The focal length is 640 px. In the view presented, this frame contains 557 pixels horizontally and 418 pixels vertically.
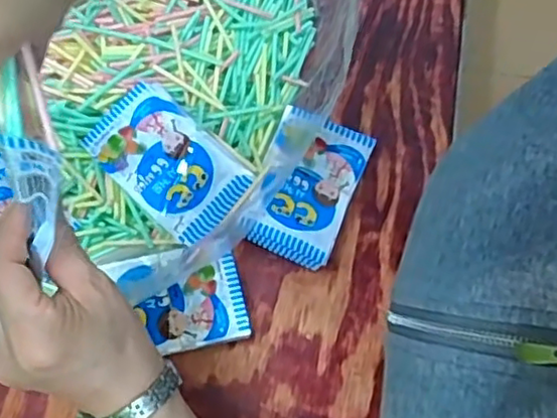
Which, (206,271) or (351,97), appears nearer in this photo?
(206,271)

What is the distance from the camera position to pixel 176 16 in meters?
0.492

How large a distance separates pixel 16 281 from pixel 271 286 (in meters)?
0.243

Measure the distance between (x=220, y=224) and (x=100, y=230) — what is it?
3.58 inches

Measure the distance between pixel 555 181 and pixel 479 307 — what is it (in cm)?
5.5

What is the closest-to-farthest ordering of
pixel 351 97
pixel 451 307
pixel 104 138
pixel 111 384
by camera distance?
pixel 451 307, pixel 111 384, pixel 104 138, pixel 351 97

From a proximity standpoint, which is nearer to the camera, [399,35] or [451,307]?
[451,307]

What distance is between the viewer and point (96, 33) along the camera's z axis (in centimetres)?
46.4

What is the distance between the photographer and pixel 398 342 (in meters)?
0.300

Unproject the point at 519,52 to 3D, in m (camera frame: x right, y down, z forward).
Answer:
(0.348, -0.235, 1.008)

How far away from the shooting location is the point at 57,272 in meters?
0.308

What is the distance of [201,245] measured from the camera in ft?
1.518

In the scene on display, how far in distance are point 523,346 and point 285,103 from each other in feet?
0.978

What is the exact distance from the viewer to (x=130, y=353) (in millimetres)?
315

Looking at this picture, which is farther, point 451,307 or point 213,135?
point 213,135

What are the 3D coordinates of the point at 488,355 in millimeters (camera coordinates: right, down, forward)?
(77, 54, 266)

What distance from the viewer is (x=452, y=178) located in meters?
0.308

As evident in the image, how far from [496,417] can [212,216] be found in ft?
0.846

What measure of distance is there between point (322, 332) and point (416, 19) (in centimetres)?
27.7

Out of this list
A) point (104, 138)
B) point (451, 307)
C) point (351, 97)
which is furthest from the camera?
point (351, 97)

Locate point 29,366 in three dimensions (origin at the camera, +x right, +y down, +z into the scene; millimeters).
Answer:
(-112, 71, 278)

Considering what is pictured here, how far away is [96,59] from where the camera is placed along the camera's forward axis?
0.470 meters

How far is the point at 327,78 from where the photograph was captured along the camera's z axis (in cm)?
48.7
